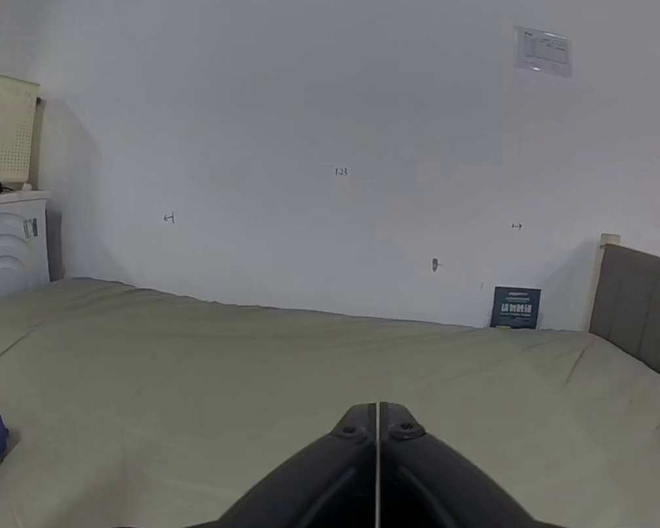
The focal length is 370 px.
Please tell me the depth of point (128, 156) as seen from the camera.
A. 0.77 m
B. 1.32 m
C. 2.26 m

B

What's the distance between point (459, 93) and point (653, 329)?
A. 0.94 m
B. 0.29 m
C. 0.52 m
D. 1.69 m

A

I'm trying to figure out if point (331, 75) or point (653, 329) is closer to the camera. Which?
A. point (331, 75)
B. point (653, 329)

B

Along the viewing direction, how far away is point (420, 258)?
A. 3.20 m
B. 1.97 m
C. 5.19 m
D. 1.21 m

D

